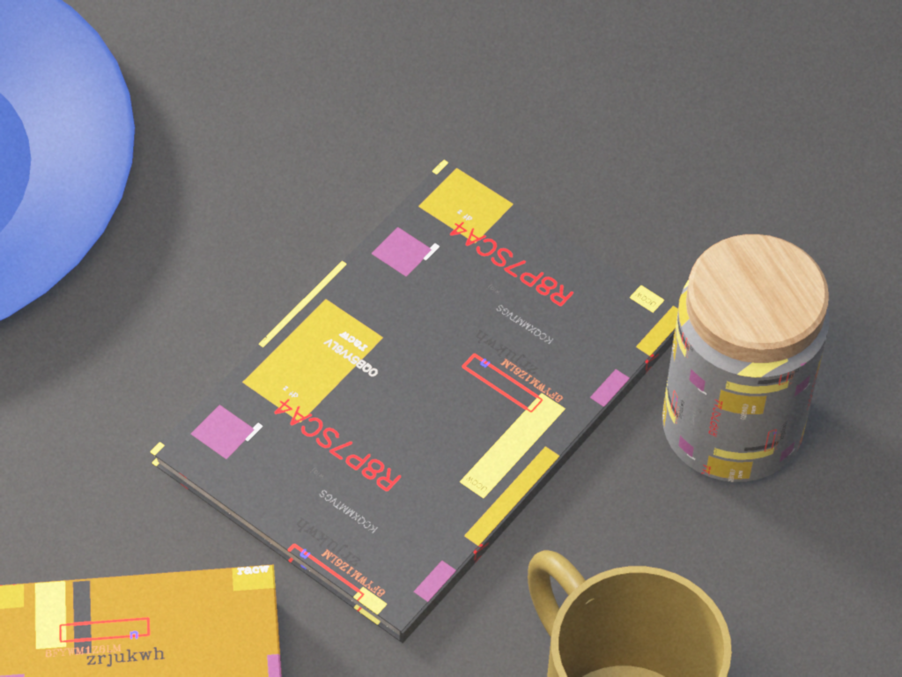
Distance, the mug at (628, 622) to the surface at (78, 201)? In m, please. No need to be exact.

0.4

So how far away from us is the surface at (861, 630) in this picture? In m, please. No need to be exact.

1.2

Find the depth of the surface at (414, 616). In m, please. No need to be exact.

1.2

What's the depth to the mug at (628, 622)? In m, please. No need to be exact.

1.2

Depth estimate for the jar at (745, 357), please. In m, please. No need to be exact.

1.2

